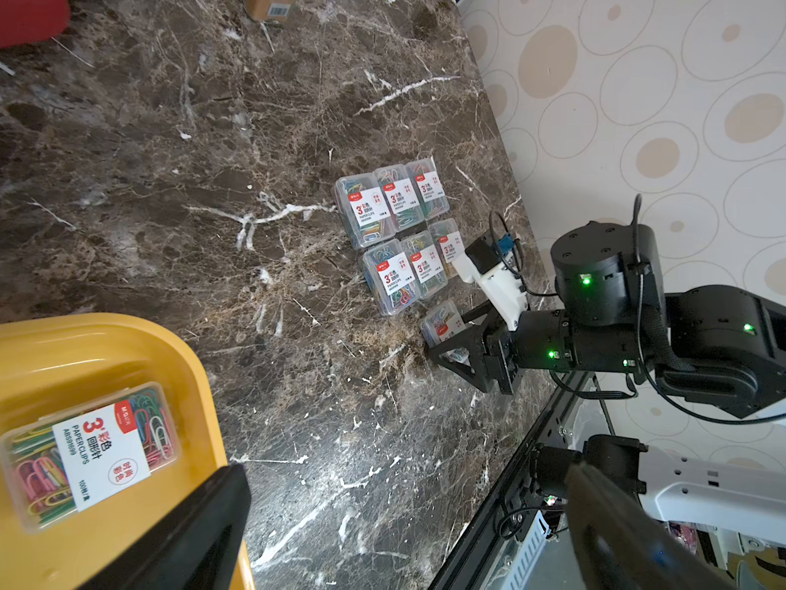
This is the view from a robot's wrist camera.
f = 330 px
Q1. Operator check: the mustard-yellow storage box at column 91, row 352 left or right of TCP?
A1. Left, as far as I can tell.

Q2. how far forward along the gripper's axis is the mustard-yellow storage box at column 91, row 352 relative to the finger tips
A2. 10.5 cm forward.

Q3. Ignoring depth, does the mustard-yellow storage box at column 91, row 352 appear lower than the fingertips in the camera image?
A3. No.

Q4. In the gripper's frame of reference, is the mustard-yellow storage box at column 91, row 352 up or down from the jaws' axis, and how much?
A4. Go 3.4 cm down.

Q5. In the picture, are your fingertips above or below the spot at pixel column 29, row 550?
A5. In the picture, the fingertips are above the spot at pixel column 29, row 550.

